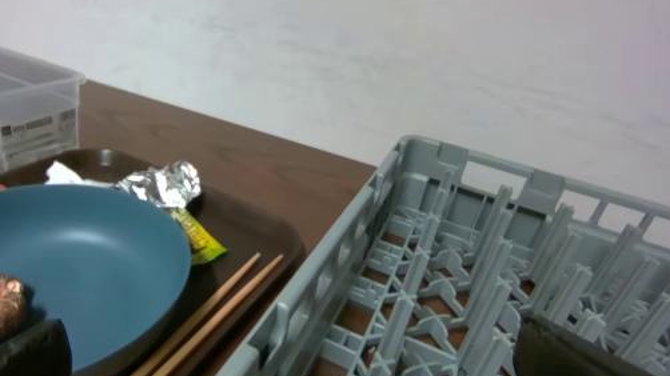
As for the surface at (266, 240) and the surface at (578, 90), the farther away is the surface at (578, 90).
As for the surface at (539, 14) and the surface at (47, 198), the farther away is the surface at (539, 14).
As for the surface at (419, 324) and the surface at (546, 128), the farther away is the surface at (546, 128).
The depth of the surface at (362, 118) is 62 cm.
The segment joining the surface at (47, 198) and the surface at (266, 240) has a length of 20 cm.
